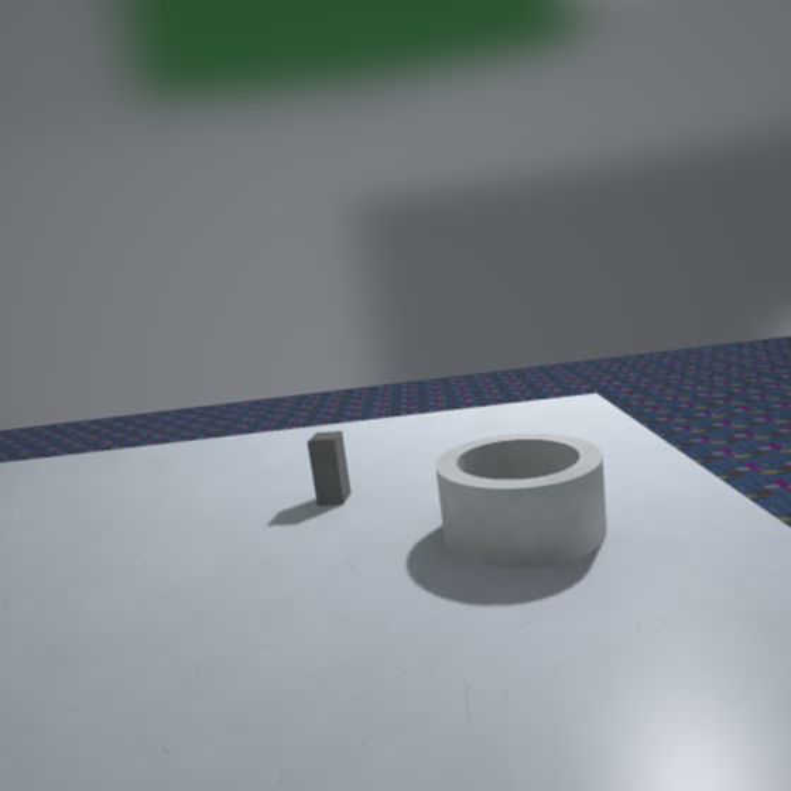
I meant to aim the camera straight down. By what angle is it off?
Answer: around 78 degrees
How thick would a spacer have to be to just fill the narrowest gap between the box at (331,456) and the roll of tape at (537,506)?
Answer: around 9.3 cm
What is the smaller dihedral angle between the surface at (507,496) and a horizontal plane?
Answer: around 88 degrees
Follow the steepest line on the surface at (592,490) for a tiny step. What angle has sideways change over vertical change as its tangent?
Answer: around 0 degrees
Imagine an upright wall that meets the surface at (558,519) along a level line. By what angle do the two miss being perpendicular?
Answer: around 90 degrees
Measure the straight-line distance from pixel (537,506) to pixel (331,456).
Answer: around 18.1 cm
